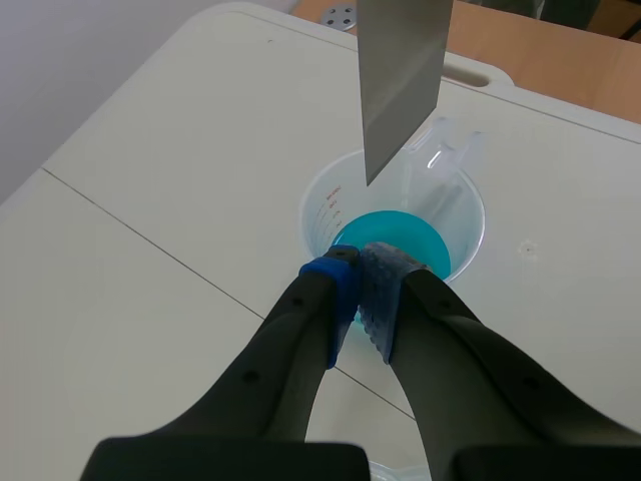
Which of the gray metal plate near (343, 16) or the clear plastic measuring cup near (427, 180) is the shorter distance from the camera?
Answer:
clear plastic measuring cup
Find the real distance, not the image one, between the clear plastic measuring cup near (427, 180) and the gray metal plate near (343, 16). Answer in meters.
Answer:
0.635
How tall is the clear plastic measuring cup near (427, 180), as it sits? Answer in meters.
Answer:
0.074
